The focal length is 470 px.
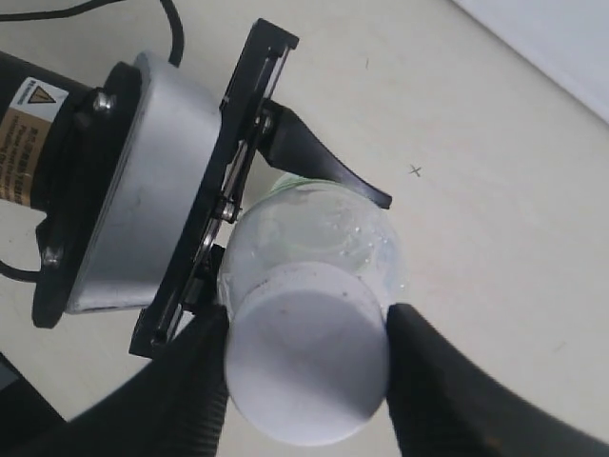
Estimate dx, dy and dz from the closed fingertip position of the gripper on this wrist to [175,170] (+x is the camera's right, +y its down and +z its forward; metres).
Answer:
(-0.037, -0.045, 0.009)

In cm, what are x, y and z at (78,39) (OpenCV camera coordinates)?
(-16.9, -12.9, 35.7)

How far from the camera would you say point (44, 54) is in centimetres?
36.0

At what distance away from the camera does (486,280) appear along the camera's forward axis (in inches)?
12.80

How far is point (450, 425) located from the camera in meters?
0.076

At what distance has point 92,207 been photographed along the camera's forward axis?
0.414 feet

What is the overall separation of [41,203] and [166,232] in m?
0.083

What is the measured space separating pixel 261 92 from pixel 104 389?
0.907 feet

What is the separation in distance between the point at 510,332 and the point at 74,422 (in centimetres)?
31.3

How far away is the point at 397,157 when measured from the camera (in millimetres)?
331

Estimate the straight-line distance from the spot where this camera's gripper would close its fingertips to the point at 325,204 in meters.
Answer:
0.052

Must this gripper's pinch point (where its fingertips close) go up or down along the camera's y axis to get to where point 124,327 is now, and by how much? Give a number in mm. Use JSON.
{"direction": "down", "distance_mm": 54}

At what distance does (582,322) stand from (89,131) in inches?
12.74

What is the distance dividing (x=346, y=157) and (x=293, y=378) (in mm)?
245

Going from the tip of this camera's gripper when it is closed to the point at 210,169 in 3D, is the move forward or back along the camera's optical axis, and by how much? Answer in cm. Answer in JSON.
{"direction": "forward", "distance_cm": 7.2}

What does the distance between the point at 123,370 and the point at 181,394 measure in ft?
1.028

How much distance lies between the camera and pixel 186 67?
0.348m

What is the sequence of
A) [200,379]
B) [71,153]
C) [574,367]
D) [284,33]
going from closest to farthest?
[200,379]
[71,153]
[284,33]
[574,367]

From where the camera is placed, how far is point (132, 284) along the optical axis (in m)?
0.134

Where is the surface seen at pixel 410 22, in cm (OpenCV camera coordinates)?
(7.5, -13.1, 33.0)

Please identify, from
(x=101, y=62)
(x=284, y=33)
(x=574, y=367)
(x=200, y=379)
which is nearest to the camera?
(x=200, y=379)

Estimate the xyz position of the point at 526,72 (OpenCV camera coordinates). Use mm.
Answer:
(151, -93, 321)

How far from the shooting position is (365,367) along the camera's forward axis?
0.105 meters

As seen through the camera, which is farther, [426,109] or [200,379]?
[426,109]

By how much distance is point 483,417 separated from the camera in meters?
0.070

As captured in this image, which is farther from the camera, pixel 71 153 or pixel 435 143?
pixel 435 143
